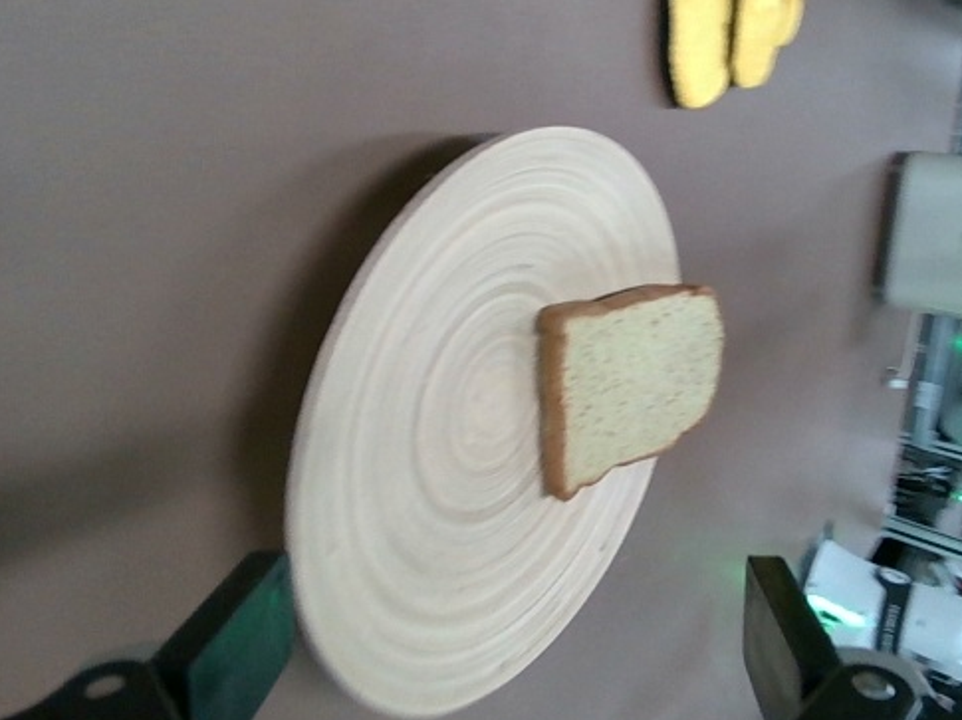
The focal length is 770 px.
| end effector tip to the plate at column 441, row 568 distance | 9.6 in |
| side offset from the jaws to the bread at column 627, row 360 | Right: 1.8 in |
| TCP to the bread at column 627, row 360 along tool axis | 11.6 in |
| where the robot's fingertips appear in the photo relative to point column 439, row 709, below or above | Above |
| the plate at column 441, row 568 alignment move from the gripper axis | Left: 2.2 in, down: 4.1 in |
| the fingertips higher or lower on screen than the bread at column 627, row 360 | Lower |
